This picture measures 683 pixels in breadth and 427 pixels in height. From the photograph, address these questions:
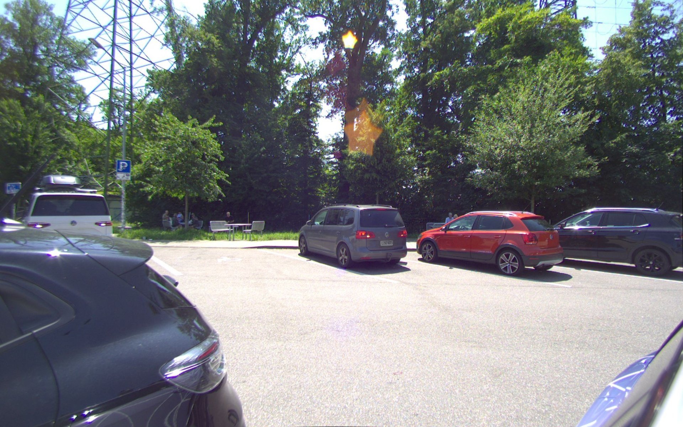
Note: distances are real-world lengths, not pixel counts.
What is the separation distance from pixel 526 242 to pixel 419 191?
17073mm

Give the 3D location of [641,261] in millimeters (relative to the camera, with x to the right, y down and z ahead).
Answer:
(7407, 1205, 8590)

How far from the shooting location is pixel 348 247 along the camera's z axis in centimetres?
905

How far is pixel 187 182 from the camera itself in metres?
17.6

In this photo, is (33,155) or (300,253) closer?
(300,253)

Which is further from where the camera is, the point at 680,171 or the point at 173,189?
the point at 680,171

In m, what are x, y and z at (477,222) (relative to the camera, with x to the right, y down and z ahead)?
(3.71, 0.34, 9.29)

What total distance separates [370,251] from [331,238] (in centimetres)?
150

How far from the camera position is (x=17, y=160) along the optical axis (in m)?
26.2

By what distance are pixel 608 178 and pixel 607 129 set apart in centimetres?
301

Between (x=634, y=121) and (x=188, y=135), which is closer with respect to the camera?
(x=188, y=135)

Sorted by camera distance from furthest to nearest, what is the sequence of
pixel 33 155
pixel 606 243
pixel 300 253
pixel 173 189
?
pixel 33 155 > pixel 173 189 > pixel 300 253 > pixel 606 243

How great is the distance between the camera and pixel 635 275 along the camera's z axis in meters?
8.22

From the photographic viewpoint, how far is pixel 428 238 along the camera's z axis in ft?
33.9

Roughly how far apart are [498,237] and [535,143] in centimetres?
935

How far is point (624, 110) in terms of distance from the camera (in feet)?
66.1

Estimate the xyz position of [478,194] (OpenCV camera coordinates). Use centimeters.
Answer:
(938, -98, 2339)

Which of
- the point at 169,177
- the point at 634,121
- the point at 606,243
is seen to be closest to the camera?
the point at 606,243

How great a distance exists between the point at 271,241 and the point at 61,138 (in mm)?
45492

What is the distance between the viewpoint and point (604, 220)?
9.19 m

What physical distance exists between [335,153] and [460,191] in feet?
30.8

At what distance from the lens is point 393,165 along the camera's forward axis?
17.9 meters

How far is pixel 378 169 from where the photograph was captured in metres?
18.3
